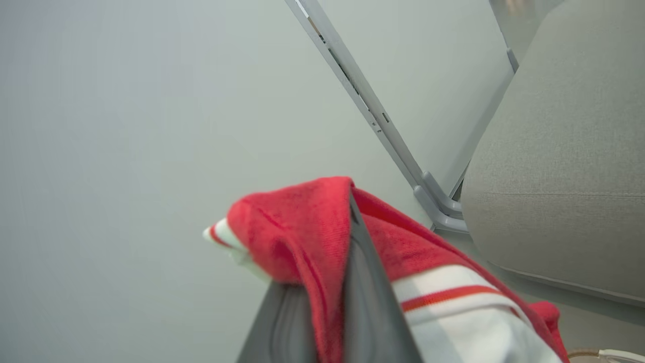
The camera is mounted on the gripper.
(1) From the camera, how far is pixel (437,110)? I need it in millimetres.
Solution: Roughly 862 millimetres from the viewpoint.
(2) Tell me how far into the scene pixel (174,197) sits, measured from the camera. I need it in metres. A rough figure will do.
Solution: Somewhere near 0.48 metres.
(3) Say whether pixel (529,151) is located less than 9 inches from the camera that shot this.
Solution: no
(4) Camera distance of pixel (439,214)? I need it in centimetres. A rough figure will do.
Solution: 83 centimetres.
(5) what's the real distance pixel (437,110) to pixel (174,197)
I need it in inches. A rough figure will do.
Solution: Roughly 33 inches.
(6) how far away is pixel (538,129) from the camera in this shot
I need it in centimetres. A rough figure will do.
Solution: Estimated at 49 centimetres.
